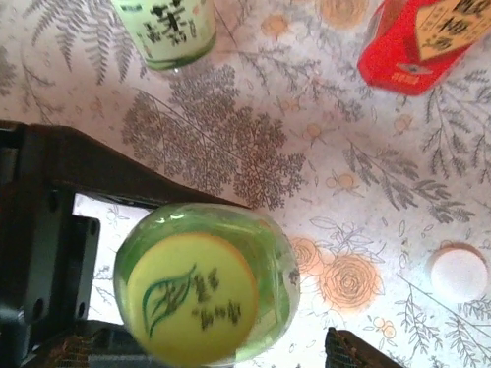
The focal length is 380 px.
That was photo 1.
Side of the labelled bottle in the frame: left.
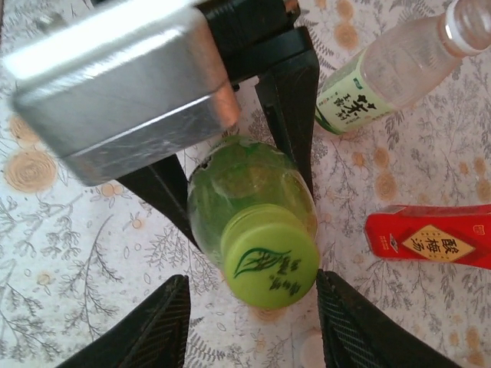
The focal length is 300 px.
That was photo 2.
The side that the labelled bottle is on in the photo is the right.
